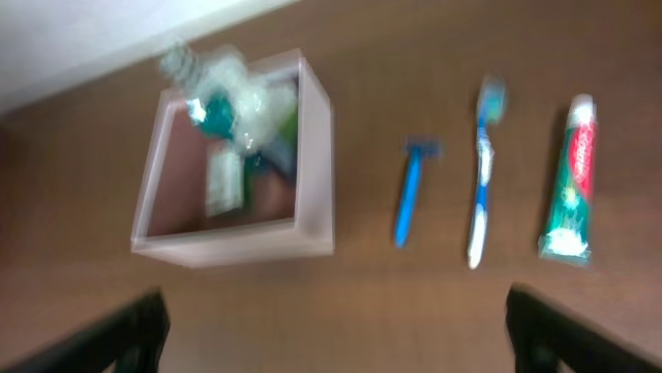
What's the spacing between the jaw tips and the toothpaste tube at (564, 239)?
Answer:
27.4 cm
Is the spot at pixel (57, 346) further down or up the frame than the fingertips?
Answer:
down
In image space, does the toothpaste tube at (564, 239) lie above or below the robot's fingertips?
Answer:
above
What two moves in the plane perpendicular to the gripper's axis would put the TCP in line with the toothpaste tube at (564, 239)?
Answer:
right 19.9 cm / down 8.8 cm
